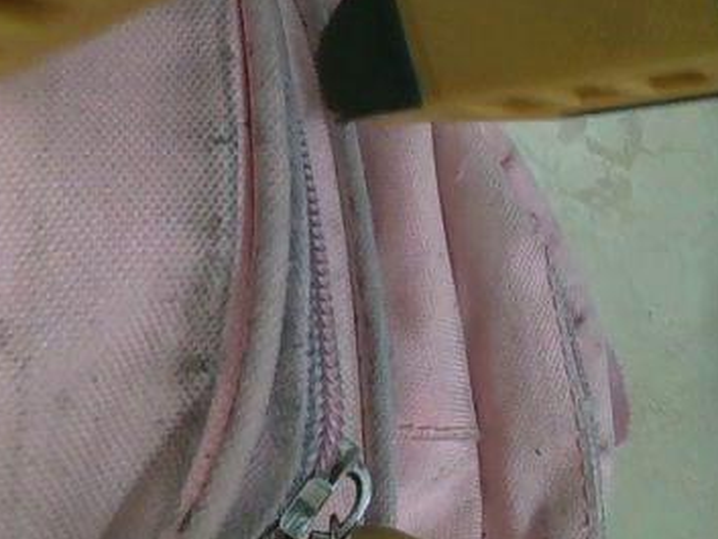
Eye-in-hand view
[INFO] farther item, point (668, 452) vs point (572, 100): point (668, 452)
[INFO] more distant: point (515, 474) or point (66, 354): point (515, 474)
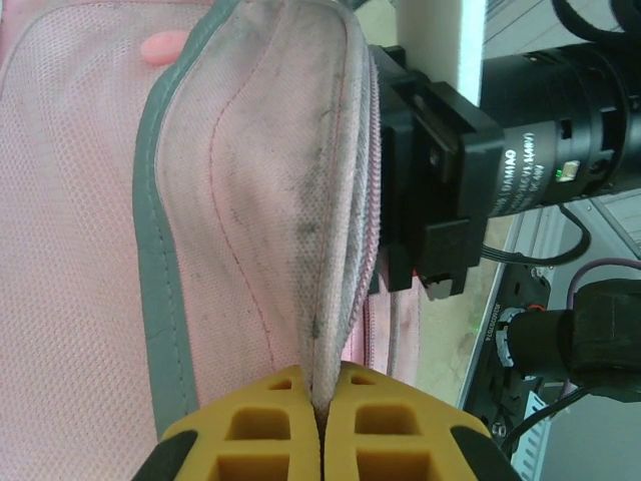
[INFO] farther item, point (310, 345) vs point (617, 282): point (617, 282)
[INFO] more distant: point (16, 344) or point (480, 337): point (480, 337)
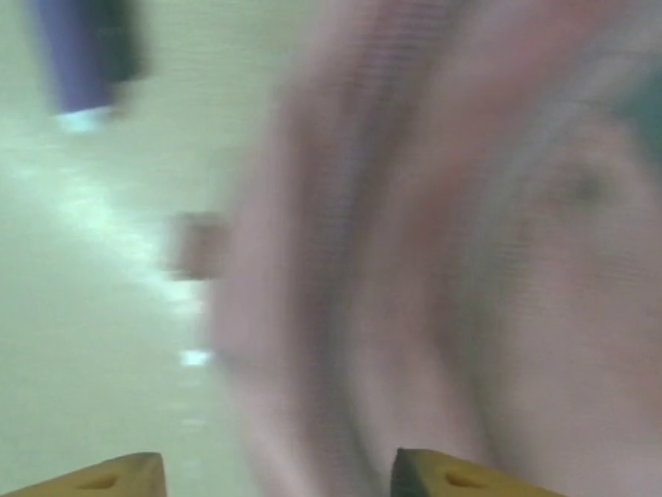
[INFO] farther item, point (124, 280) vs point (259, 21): point (124, 280)
